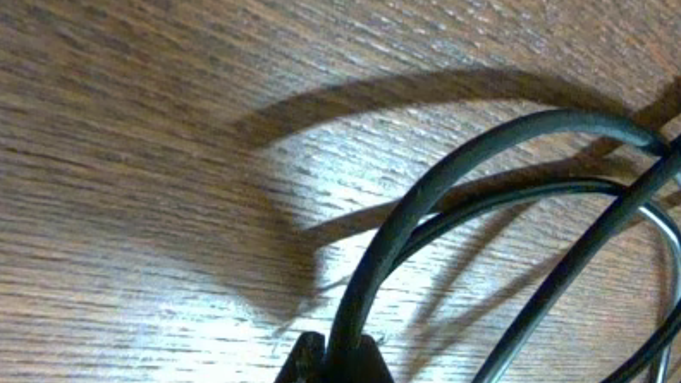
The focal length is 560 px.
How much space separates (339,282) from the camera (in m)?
0.10

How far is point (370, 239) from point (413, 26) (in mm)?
38

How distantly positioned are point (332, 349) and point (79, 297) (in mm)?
39

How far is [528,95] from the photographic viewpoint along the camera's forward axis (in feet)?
0.31

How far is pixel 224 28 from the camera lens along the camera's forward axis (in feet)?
0.23

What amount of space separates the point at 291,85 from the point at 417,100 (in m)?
0.02

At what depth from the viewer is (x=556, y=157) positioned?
0.10 meters

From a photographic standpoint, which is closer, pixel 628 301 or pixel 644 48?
pixel 644 48

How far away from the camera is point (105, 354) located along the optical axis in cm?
9.3

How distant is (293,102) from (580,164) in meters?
0.06

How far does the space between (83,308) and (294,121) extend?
0.04 m

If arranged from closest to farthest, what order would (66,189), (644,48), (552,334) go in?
(66,189), (644,48), (552,334)

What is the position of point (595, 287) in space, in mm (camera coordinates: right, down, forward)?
(62, 23, 136)

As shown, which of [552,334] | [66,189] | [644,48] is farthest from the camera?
[552,334]

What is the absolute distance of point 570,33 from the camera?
0.09 metres

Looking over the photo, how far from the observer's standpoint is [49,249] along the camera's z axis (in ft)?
0.26

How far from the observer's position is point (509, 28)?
0.278 ft

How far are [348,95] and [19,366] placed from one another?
66mm

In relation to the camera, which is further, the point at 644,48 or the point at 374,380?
the point at 644,48

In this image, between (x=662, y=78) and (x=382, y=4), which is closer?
(x=382, y=4)

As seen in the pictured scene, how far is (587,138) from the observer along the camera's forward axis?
104mm

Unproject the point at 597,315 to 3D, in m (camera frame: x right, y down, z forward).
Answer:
(0.066, 0.032, 0.144)

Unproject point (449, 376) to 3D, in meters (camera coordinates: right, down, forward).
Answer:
(0.026, 0.044, 0.134)
